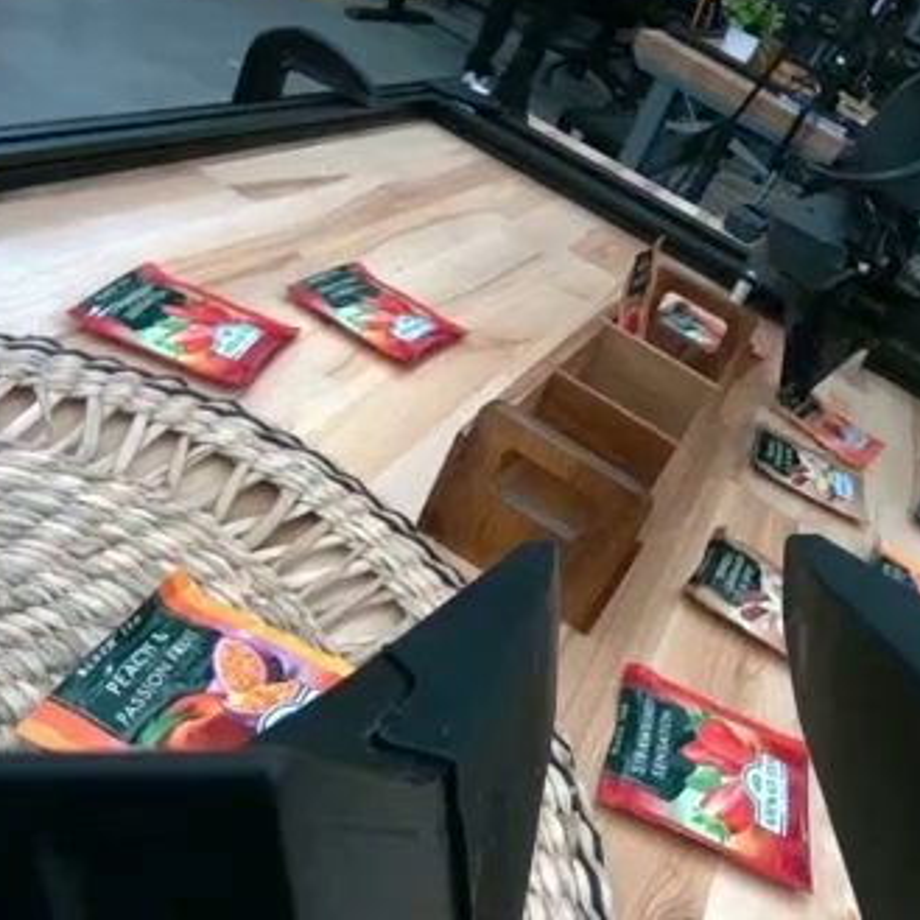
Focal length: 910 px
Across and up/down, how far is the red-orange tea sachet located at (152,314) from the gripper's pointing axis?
7.8 inches to the left, 1.2 inches down
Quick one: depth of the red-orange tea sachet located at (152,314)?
15.0 inches
